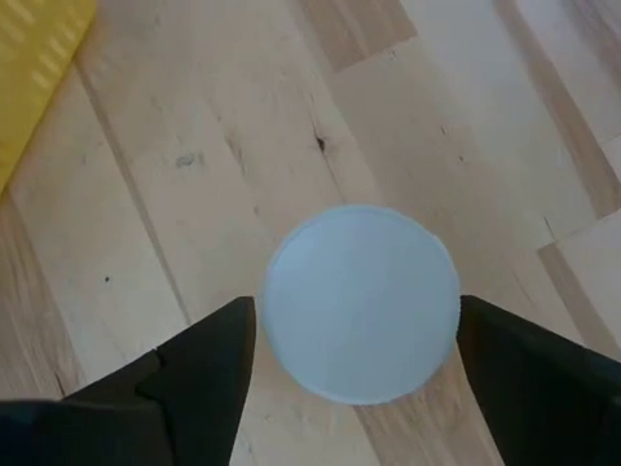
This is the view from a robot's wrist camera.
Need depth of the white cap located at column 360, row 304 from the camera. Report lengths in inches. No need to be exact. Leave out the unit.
4
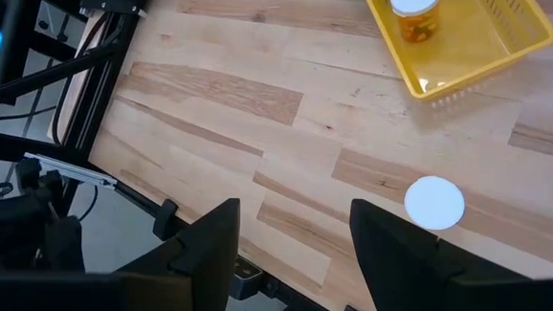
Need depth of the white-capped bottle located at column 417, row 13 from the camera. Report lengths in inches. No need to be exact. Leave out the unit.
12
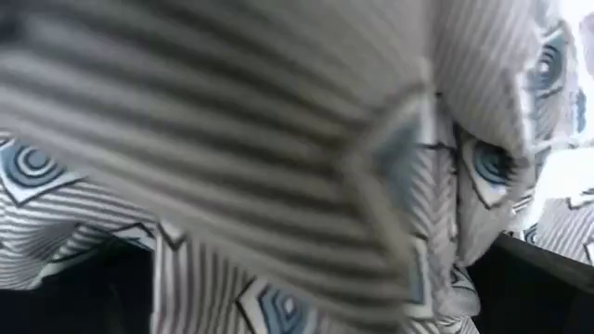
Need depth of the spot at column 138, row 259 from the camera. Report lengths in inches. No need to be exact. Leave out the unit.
3
